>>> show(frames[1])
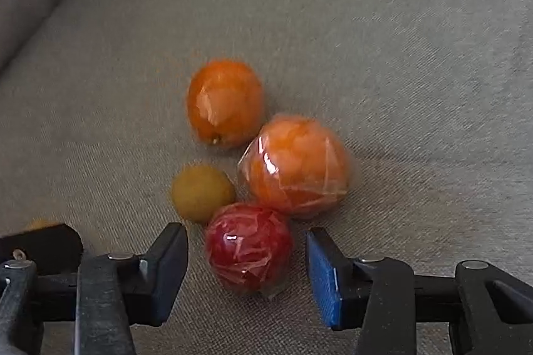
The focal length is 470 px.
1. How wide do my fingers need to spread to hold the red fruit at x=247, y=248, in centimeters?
About 3.1 cm.
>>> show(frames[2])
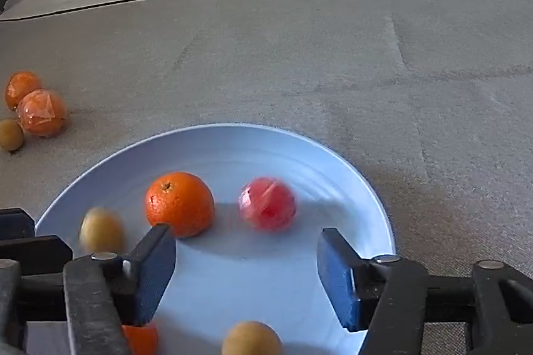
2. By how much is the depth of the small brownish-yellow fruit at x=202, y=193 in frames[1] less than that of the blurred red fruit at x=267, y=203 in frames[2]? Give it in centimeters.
6.1 cm.
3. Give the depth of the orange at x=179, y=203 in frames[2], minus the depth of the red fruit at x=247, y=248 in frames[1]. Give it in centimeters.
9.1 cm.
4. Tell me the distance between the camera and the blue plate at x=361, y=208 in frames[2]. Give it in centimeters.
About 23.0 cm.
